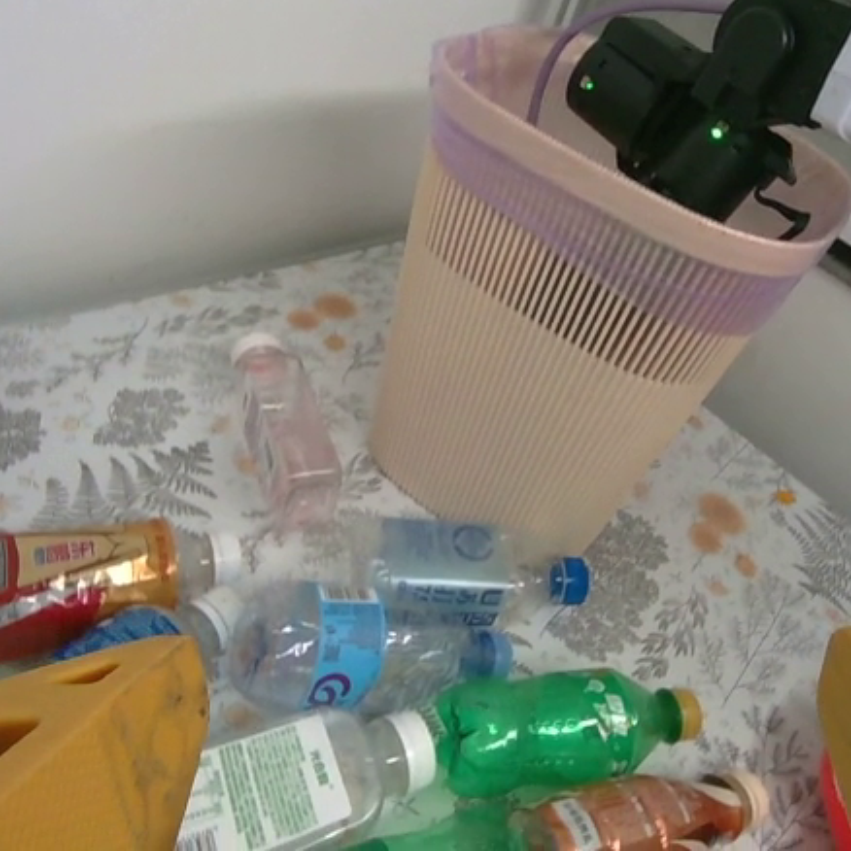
**Sliding a ruler held flat across the picture from its top edge downward, which of the blue cap located at (572, 574) or the green bottle located at (558, 729) does the ruler reach first?**
the blue cap

**In top-left-origin pixel coordinates, is the y of the blue cap located at (572, 574) minus the y of the green bottle located at (558, 729) positive or negative?**
negative

